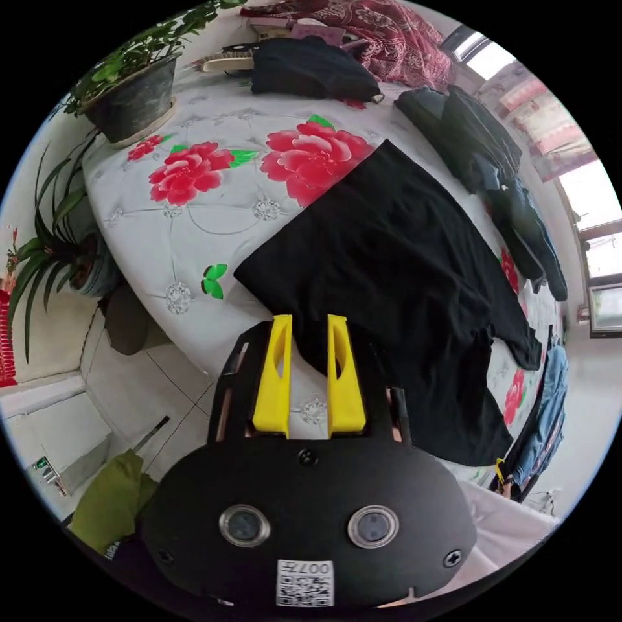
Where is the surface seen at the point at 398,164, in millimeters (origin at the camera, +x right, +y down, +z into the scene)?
(142, -249, 220)

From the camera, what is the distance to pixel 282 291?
0.170 metres

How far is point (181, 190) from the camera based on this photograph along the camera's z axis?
16.0 cm

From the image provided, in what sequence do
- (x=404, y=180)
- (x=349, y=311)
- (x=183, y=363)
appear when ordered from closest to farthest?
(x=349, y=311), (x=404, y=180), (x=183, y=363)

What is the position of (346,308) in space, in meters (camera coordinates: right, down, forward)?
(0.035, -0.008, 0.185)

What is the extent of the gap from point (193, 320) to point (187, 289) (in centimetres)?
3.3

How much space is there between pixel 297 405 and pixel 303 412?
0.034 ft

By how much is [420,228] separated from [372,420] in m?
0.260

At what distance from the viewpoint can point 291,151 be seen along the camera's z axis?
0.633 feet

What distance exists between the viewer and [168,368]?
2.608 ft

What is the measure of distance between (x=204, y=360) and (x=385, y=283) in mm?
215

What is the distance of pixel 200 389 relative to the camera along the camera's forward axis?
0.841 meters

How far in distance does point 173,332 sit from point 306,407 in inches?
6.41

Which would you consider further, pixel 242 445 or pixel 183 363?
pixel 183 363

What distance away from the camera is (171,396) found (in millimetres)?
794

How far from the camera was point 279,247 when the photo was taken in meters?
0.178

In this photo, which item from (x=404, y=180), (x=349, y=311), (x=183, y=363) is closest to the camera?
(x=349, y=311)

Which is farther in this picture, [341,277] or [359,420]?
[341,277]

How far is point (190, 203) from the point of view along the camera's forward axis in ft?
0.534

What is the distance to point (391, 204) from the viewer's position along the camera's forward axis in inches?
8.19

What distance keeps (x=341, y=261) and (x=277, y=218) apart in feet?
0.285

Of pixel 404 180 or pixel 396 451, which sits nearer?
pixel 396 451

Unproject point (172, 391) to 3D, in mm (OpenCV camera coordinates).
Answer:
(-805, 432, 796)
